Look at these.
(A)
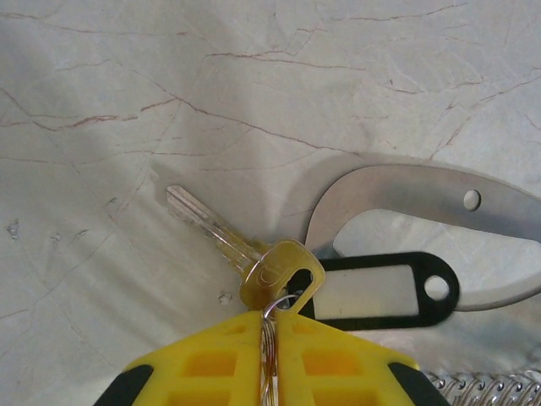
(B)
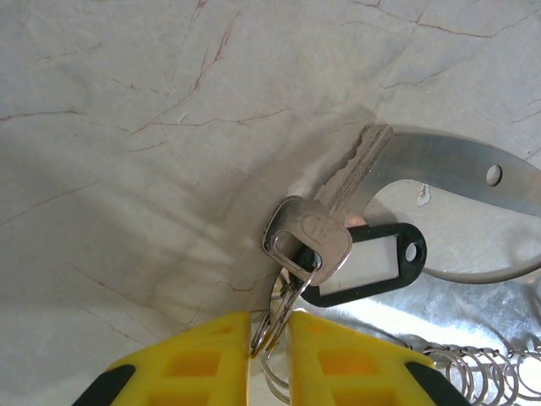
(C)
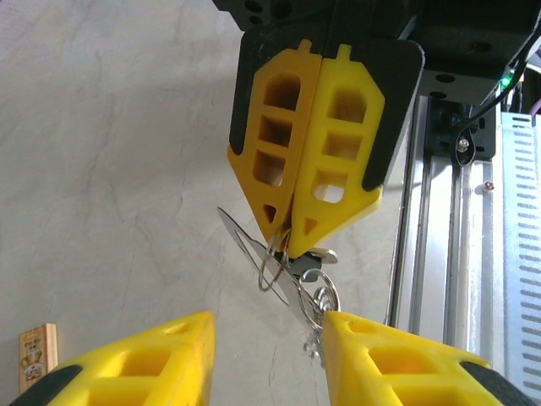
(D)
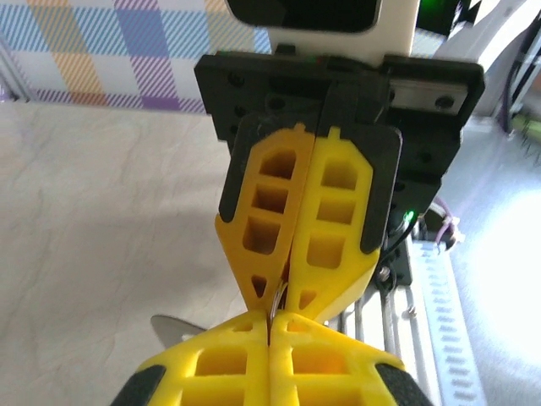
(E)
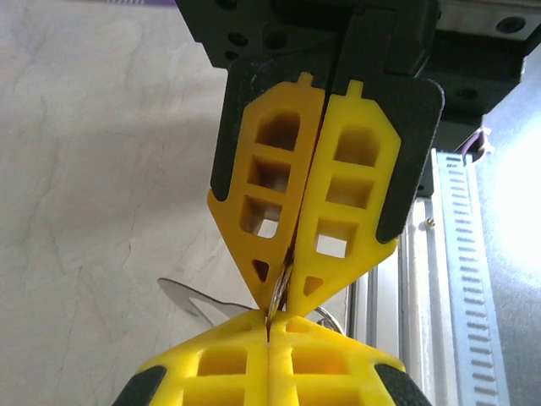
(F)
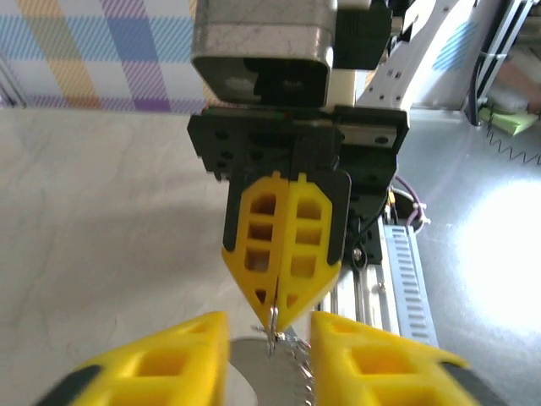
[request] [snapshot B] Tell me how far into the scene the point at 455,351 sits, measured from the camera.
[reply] I'd say 13.4 centimetres.
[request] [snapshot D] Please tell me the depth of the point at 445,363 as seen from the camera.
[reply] That's 33.4 centimetres.
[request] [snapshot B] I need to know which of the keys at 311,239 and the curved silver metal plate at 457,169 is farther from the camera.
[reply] Farther: the curved silver metal plate
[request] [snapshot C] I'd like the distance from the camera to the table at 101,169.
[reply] About 40.8 centimetres from the camera.
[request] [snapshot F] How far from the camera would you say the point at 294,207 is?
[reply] 13.9 centimetres, roughly.
